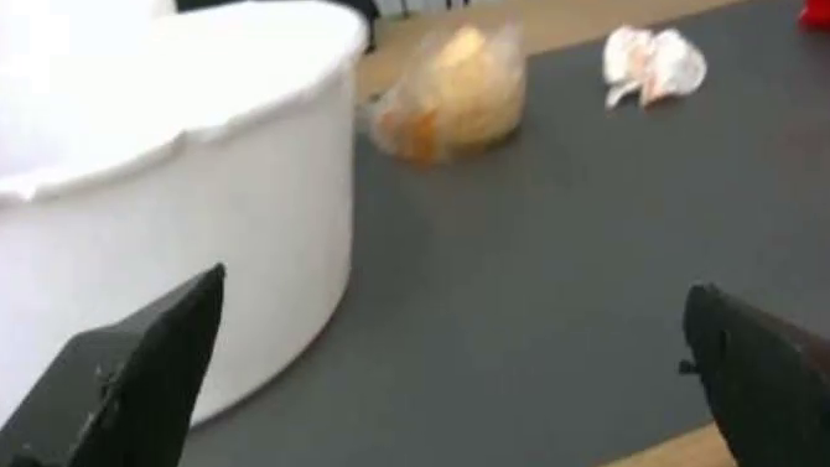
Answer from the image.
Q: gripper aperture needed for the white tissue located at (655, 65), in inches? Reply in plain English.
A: Just about 1.8 inches.
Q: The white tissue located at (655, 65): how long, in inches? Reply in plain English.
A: It's 2.8 inches long.
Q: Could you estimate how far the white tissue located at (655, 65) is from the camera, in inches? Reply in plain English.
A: Maybe 16.6 inches.
